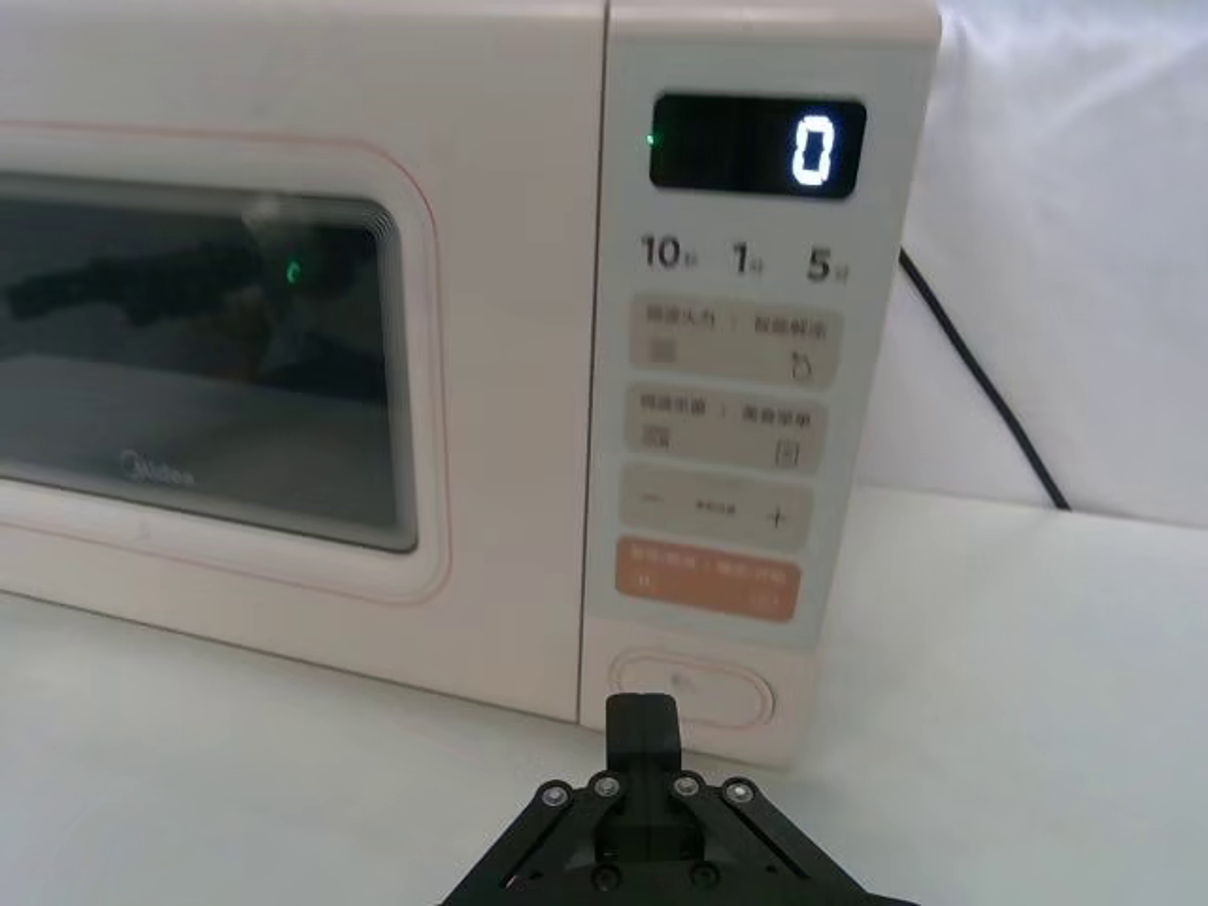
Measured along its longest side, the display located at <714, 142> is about 5.2 cm.
